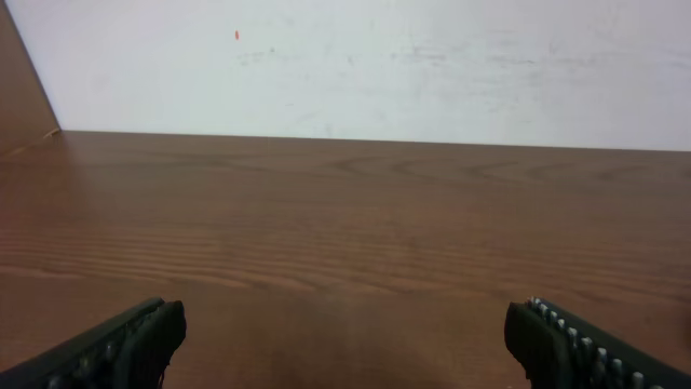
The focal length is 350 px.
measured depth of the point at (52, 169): 50.6 cm.
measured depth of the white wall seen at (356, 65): 55.4 cm.
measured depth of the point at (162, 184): 47.5 cm.
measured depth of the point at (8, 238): 37.3 cm.
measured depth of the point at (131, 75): 57.8 cm.
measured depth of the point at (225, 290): 31.7 cm.
